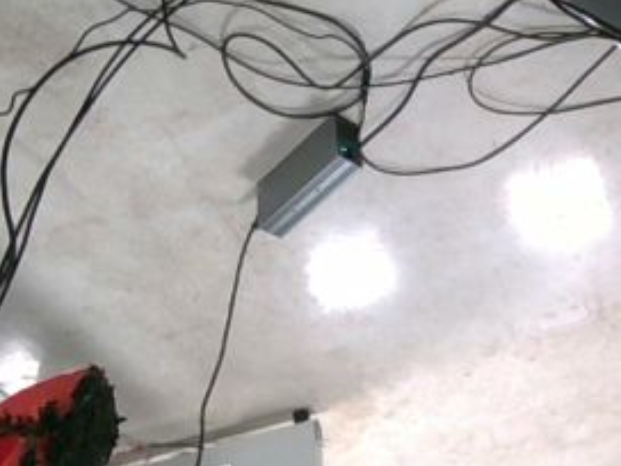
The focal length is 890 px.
Need depth of pixel (x=163, y=204) from the camera. [metres] Round it.
Approximately 1.6 meters
Is pixel (x=165, y=28) or pixel (x=507, y=199) the nearer one?
Pixel (x=165, y=28)
Which has the larger depth value, pixel (x=49, y=30) or pixel (x=396, y=220)?
Pixel (x=396, y=220)
What's the distance to pixel (x=434, y=12) from the camera position? [metres] Round it.
Approximately 1.3 meters
